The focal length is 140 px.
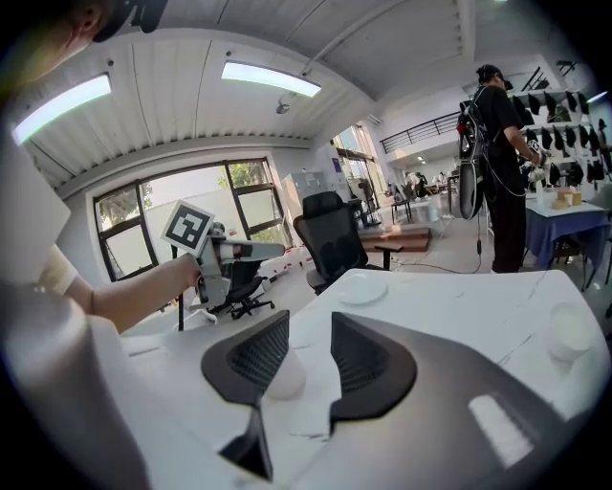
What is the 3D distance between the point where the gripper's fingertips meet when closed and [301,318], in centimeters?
30.6

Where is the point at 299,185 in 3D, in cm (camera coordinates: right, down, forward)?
(-17.8, -106.9, 266.6)

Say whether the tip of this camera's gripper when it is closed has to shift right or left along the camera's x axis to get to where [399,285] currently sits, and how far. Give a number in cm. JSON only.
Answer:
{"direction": "right", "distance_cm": 26.1}

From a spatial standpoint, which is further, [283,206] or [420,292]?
[283,206]

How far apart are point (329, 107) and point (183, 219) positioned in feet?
10.788

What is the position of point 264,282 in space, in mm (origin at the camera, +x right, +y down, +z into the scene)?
(-770, 722, 2382)

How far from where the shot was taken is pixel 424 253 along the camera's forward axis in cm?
180.6

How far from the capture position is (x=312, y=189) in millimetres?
2851

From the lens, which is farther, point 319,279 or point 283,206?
point 283,206

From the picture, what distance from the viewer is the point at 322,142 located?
3188mm

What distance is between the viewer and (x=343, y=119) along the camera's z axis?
2.488 metres

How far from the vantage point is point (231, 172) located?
8.548ft

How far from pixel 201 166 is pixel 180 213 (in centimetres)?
314.9

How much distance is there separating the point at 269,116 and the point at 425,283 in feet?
10.088

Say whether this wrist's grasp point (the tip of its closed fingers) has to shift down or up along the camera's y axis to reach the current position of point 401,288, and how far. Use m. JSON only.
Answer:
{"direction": "down", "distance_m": 0.077}

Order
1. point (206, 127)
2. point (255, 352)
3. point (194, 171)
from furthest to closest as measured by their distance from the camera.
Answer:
point (194, 171), point (206, 127), point (255, 352)

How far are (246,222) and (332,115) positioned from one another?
9.396 feet

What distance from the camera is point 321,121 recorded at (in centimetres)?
259.9

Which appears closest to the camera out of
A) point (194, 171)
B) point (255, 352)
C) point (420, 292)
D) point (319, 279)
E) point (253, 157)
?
point (255, 352)

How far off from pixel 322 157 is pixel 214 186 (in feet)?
9.362

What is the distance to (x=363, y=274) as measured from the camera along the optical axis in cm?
49.5

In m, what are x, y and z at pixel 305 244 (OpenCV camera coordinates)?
(-0.027, 0.028, 1.114)

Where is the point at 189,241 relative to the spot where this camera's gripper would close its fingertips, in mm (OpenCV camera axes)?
(-156, -52, 58)

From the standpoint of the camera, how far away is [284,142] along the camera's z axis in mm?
2880

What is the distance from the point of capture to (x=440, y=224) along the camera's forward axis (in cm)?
207.1

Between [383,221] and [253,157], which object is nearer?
[253,157]

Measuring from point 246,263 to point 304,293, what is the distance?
1.846 meters
